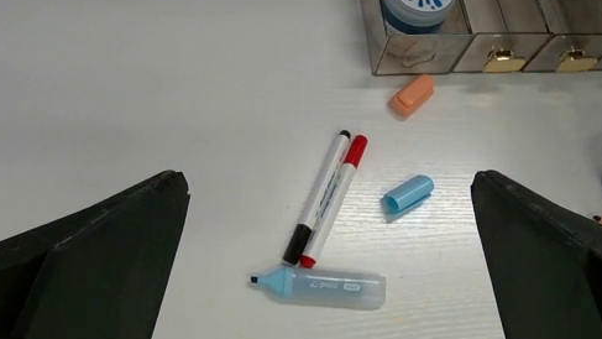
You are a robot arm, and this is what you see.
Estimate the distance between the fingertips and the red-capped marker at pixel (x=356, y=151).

The gap between the jaw tips and the red-capped marker at pixel (x=356, y=151) is about 269 mm.

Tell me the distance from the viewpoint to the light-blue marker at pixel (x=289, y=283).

The distance from the camera to the light-blue marker at pixel (x=289, y=283) is 359 mm.

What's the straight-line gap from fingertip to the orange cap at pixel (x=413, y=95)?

Right now, the orange cap at pixel (x=413, y=95) is 303 mm from the gripper tips.

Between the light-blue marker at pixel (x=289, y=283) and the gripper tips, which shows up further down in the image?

The light-blue marker at pixel (x=289, y=283) is further down in the image.

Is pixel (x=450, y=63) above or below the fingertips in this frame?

In the frame, pixel (x=450, y=63) is above the fingertips.

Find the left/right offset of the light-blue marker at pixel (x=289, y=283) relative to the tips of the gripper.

The left/right displacement of the light-blue marker at pixel (x=289, y=283) relative to the tool tip is 37 mm left.

